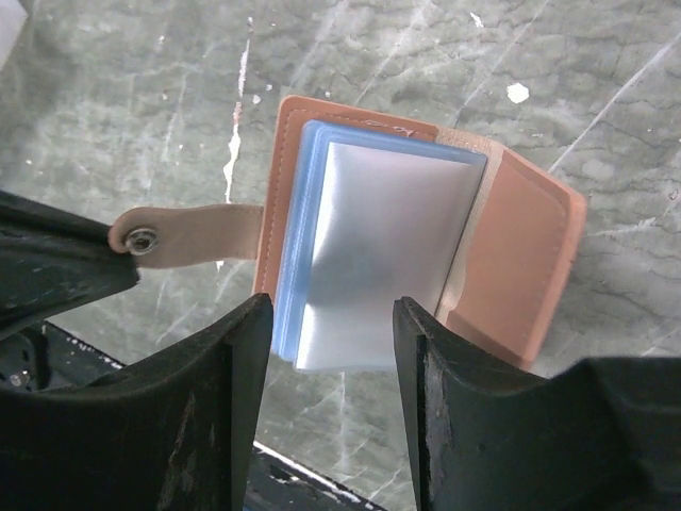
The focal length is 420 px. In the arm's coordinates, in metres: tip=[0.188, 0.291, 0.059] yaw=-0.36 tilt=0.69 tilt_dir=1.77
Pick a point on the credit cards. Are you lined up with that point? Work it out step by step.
Credit cards: pixel (383, 245)
Going straight down, the gripper lands at: (349, 291)
Gap right in the image ≈ 0.011 m
Gap up in the image ≈ 0.017 m
Image right, in the arm's axes = (cos(yaw), sin(yaw)) = (cos(-0.36), sin(-0.36)) = (0.936, -0.352)
Image up, in the arm's axes = (-sin(yaw), cos(yaw)) = (0.352, 0.936)
Move = gap right · image right + gap up · image up = 0.011 · (0.936, -0.352) + 0.017 · (0.352, 0.936) = (0.016, 0.012) m
Target = tip + move = (0.188, 0.291) + (0.016, 0.012) = (0.204, 0.303) m
Distance to move = √(0.016² + 0.012²) = 0.02000 m
Lined up (within 0.02 m)? 0.02000 ≥ 0.02, so no
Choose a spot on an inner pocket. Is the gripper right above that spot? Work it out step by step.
Inner pocket: pixel (521, 272)
Going straight down, the gripper lands at: (349, 291)
Gap right in the image ≈ 0.058 m
Gap up in the image ≈ 0.018 m
Image right, in the arm's axes = (cos(yaw), sin(yaw)) = (cos(-0.36), sin(-0.36)) = (0.936, -0.352)
Image up, in the arm's axes = (-sin(yaw), cos(yaw)) = (0.352, 0.936)
Move = gap right · image right + gap up · image up = 0.058 · (0.936, -0.352) + 0.018 · (0.352, 0.936) = (0.061, -0.004) m
Target = tip + move = (0.188, 0.291) + (0.061, -0.004) = (0.249, 0.287) m
Distance to move = √(0.061² + (-0.004)²) = 0.061 m
Lined up (within 0.02 m)? 0.061 ≥ 0.02, so no
